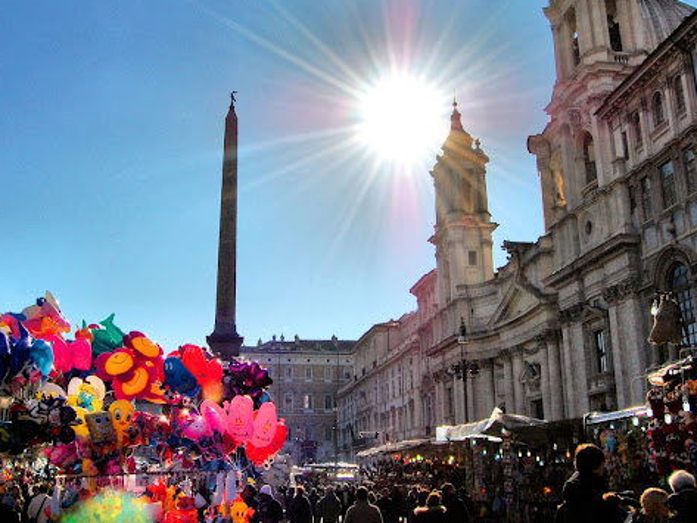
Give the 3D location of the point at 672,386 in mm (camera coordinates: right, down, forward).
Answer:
(5485, 2119, 12736)

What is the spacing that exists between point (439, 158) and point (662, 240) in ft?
97.3

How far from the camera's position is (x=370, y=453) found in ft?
128

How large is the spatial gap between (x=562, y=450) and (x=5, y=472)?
699 inches

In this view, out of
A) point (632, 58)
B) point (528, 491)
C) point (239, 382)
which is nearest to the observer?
point (239, 382)

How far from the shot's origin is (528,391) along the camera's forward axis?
132ft

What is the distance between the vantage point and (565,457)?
2438cm

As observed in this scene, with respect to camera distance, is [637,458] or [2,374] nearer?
[2,374]

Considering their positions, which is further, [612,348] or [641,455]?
[612,348]

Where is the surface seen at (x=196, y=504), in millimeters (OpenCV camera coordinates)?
(-1718, 2750, 8410)

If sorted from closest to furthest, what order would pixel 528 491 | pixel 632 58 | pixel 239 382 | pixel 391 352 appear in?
pixel 239 382 → pixel 528 491 → pixel 632 58 → pixel 391 352

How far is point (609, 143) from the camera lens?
99.3 feet

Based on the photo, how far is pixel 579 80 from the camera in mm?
32373

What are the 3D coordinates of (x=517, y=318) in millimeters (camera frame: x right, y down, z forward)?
(9370, 3177, 41419)

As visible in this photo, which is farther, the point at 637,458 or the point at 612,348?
the point at 612,348

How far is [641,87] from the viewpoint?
2773 centimetres

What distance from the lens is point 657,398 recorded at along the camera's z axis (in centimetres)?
1249

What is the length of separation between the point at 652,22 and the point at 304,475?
1417 inches

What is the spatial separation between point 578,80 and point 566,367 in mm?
12581

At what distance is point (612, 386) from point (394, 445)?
10.7 meters

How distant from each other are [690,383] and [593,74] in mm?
22655

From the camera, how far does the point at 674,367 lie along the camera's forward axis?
12450mm

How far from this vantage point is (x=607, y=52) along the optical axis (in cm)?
3190
